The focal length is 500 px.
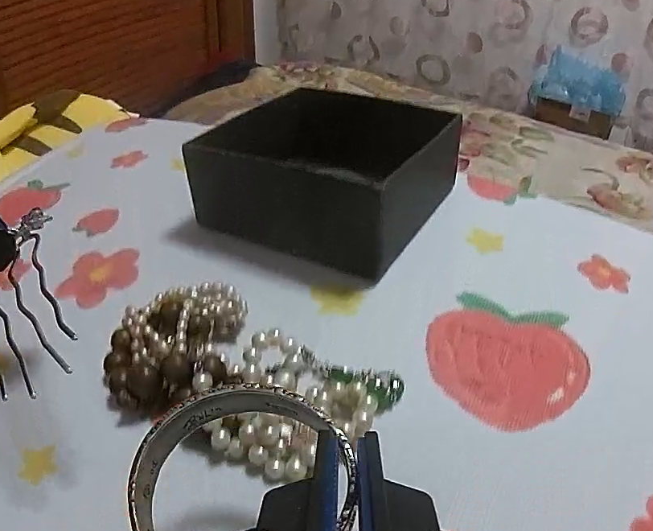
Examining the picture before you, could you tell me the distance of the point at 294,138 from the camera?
376 millimetres

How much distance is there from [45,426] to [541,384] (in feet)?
0.736

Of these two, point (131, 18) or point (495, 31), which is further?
point (495, 31)

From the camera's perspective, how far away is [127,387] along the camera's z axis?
0.617 ft

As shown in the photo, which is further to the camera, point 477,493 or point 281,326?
point 281,326

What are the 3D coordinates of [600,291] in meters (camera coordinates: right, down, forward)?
(0.156, 0.011, 0.252)

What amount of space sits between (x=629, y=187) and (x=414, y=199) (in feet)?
3.287

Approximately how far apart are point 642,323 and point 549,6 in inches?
76.90

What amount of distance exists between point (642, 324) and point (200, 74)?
136.0 centimetres

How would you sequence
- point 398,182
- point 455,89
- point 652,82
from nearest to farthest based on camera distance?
point 398,182
point 652,82
point 455,89

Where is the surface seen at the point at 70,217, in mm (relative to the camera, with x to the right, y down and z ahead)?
(-192, -40, 336)

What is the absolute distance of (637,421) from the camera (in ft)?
0.593

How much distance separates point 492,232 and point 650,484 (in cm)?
18.3

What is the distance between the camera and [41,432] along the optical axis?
18.6 centimetres

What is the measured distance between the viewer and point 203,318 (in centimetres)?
22.4

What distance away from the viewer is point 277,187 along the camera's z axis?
0.258 metres

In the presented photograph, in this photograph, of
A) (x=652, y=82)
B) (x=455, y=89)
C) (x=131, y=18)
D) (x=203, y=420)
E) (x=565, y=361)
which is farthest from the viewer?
(x=455, y=89)

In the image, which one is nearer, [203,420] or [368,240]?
[203,420]

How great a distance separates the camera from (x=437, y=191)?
30.8 cm

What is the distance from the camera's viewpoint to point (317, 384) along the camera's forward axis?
0.659 feet

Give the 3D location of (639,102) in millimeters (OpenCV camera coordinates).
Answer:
(1262, -711, 1662)

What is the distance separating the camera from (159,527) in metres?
0.153

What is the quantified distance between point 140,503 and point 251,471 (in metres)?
0.064
